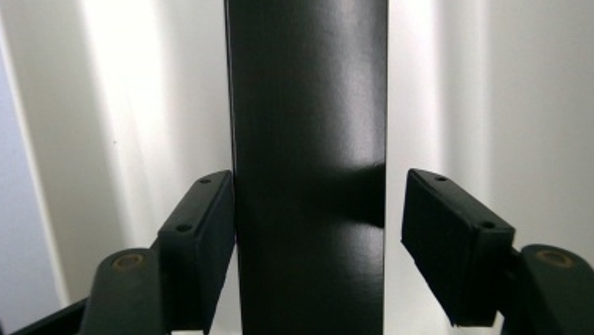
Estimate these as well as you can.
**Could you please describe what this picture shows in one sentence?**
A smooth, slightly shiny black object with straight sides runs from the top to the bottom of the view, between two dark gripper fingers and in front of a pale background.

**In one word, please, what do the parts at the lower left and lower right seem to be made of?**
Plastic

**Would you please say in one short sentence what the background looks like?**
It is a plain whitish surface with soft vertical bands of light and shade.

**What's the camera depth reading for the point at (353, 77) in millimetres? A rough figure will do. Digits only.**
89

